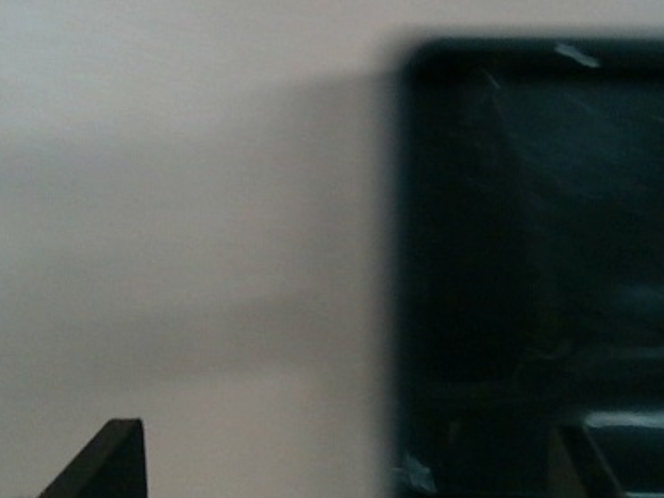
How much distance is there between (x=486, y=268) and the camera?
321mm

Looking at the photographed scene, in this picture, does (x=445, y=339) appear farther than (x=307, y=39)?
Yes

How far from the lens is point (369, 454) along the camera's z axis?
0.362 m

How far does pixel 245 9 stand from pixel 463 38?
0.318 feet

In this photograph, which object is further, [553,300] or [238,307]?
[238,307]

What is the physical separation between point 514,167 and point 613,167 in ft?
0.147

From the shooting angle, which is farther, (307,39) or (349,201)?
(349,201)

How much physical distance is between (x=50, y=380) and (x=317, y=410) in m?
0.140

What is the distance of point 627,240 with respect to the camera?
0.308 metres

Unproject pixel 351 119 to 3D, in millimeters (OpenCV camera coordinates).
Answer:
(9, -59, 310)

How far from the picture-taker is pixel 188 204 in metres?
0.333

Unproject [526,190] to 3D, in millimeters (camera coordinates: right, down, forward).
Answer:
(89, -27, 308)

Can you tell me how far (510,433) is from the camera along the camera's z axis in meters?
0.346

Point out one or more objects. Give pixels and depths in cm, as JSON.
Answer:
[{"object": "bin", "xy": [579, 227], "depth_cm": 30.9}]

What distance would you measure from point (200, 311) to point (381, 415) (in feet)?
0.344

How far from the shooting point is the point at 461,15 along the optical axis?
289mm

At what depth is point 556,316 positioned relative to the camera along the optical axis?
32.4cm

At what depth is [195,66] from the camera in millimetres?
312
